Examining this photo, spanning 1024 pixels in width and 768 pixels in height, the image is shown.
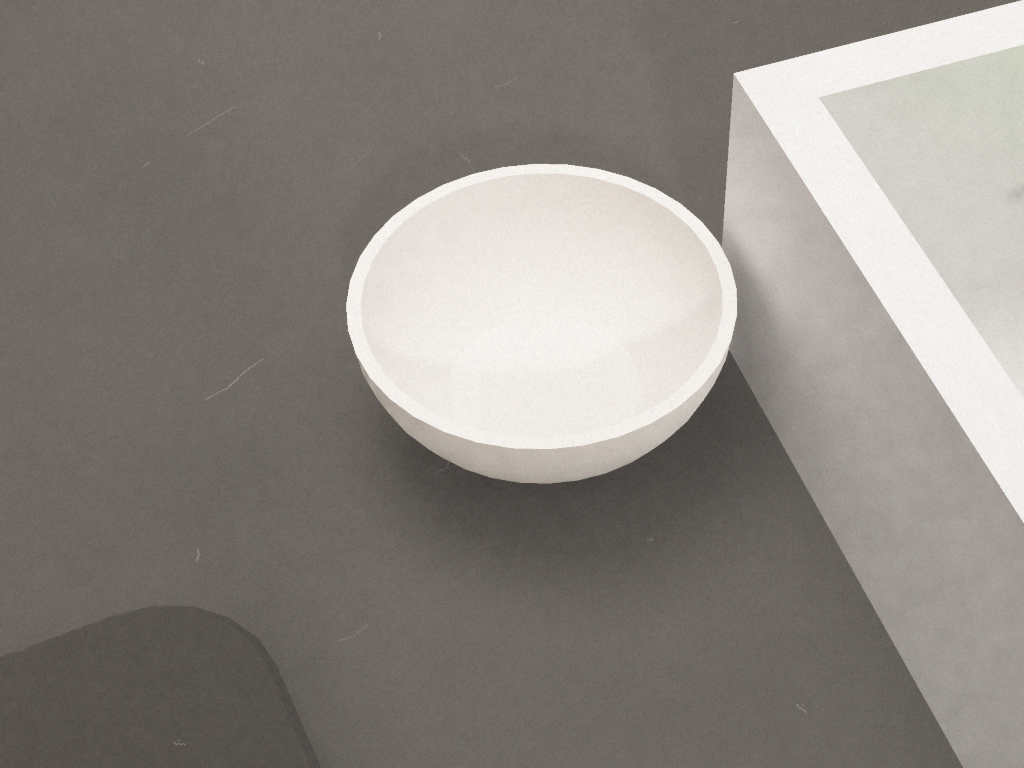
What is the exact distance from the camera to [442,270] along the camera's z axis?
1.431 ft

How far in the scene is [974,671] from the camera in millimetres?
350

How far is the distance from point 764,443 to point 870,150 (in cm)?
6.8

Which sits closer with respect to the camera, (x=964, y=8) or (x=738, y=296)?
(x=738, y=296)

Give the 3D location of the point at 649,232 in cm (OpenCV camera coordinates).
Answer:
(3.1, -3.4, 43.1)

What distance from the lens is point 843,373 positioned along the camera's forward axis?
1.226ft

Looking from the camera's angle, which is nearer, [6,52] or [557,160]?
[557,160]

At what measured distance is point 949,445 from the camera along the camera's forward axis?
334 millimetres

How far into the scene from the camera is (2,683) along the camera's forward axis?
376 mm

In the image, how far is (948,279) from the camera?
0.439 metres

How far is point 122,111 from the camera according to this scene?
1.641ft

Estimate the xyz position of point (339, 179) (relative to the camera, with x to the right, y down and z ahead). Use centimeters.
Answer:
(-4.3, -5.1, 48.1)

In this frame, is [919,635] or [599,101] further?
[599,101]

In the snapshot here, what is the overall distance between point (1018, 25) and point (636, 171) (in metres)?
0.113

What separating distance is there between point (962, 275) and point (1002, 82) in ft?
0.186

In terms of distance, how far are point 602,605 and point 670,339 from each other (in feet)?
0.216

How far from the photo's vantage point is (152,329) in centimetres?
45.0
